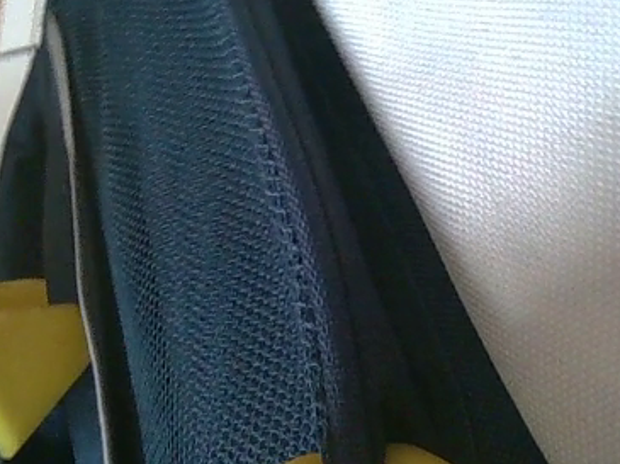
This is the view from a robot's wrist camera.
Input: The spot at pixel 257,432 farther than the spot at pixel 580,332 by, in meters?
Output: 0.028 meters.
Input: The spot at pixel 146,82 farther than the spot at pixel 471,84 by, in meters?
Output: 0.063 meters.
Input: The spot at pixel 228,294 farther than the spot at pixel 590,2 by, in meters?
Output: 0.039 meters.
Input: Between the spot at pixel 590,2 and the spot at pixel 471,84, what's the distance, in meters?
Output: Straight line: 0.018 meters.
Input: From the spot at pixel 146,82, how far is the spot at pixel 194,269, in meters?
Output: Looks like 0.050 meters.
